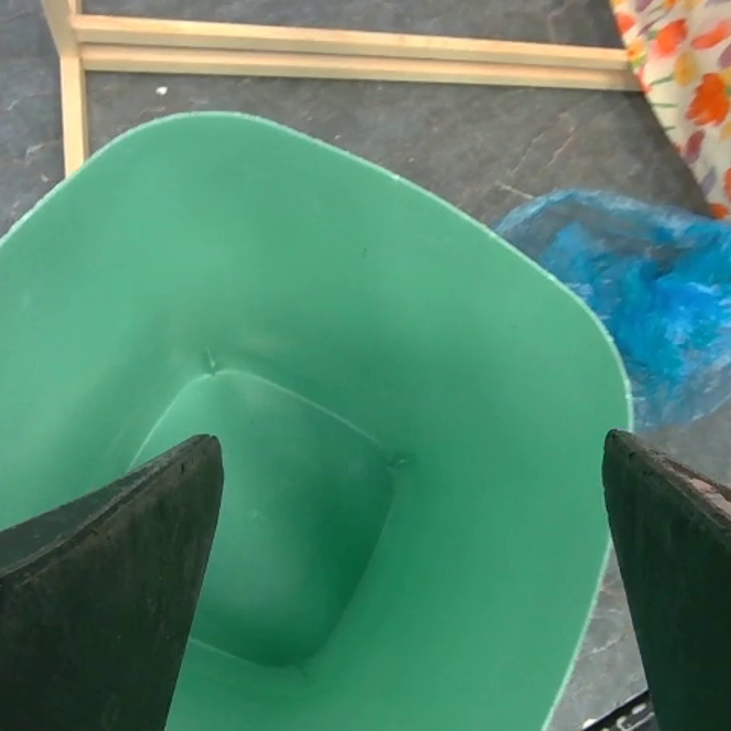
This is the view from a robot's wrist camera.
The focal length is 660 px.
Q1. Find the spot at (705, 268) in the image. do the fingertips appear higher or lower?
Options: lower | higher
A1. lower

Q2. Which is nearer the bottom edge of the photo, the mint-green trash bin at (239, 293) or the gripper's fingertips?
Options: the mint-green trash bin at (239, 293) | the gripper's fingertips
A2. the gripper's fingertips

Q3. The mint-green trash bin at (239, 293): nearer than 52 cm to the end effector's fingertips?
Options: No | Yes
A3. Yes

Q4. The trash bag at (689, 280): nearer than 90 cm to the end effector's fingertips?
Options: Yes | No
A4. Yes

